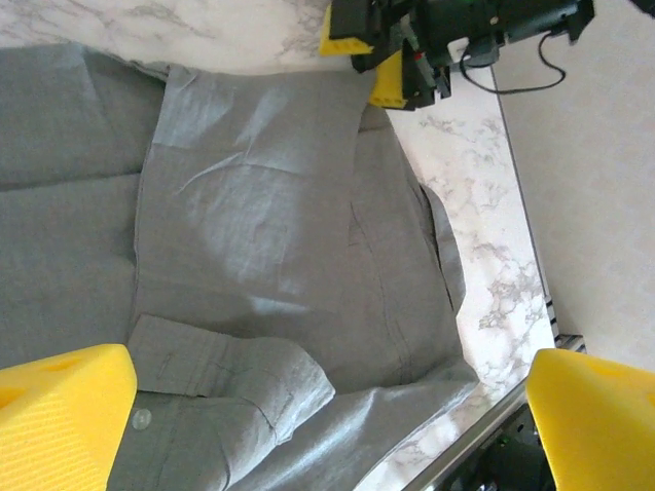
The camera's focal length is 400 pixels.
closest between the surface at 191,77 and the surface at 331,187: the surface at 191,77
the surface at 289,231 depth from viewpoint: 0.347 meters
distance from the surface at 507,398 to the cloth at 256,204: 0.420 meters
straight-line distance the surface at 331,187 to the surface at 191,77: 0.149 meters
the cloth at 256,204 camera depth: 0.330 meters
